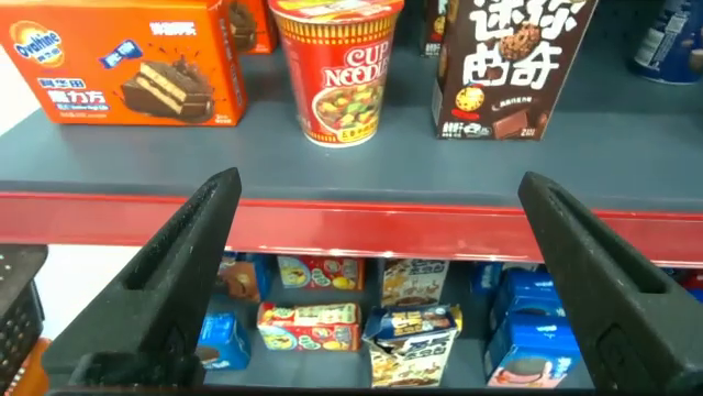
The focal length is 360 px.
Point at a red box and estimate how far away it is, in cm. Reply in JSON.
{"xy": [311, 328], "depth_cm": 54.8}
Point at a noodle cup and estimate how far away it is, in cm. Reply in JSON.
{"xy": [335, 31], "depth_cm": 21.7}
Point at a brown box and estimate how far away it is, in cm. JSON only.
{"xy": [511, 42], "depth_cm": 25.1}
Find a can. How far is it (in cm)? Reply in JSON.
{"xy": [667, 61], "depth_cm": 38.1}
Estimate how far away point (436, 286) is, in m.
0.606
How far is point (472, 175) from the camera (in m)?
0.266
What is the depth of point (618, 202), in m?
0.251
